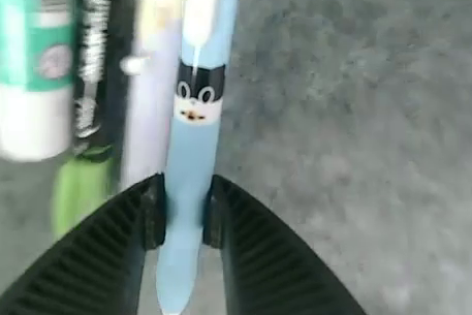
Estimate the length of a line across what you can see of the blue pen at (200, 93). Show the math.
True size: about 1.2 cm
Edges: (174, 91), (222, 96)
Size in pixels = sqrt((222 - 174)^2 + (96 - 91)^2) = 48 px
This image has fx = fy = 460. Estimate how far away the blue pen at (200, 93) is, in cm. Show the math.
Depth = focal length * true size / size in pixels = 460 * 1.2 / 48 = 11.5 cm
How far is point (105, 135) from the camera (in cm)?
14.2
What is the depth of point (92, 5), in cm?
12.0
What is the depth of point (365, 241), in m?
0.166
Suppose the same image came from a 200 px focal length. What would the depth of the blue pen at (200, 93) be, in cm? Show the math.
Depth = focal length * true size / size in pixels = 200 * 1.2 / 48 = 5.0 cm
